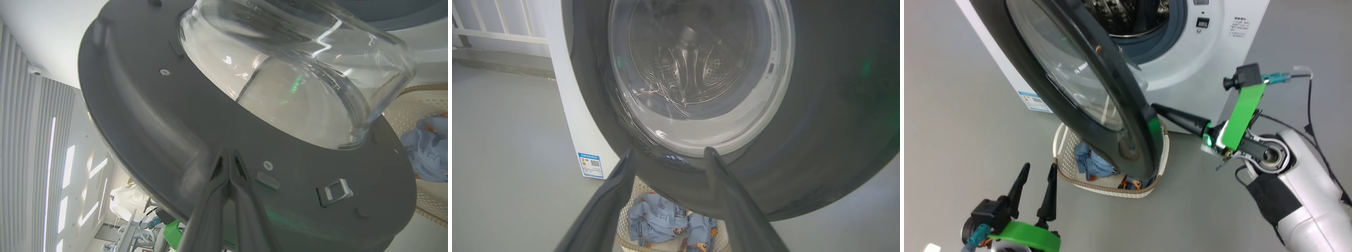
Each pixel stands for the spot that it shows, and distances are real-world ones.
Next, the distance between the point at (418, 118) and the point at (397, 102). A rough figure will do. Answer: about 3 inches
What's the depth of the point at (406, 239) in this frame? A rough figure will do. Answer: about 15 inches
Estimate the distance from the camera to the point at (397, 102). A rough figure will do. Answer: about 16 inches
How far does the point at (418, 118) lie from the point of view of this shot? A rough figure will do. Answer: about 16 inches
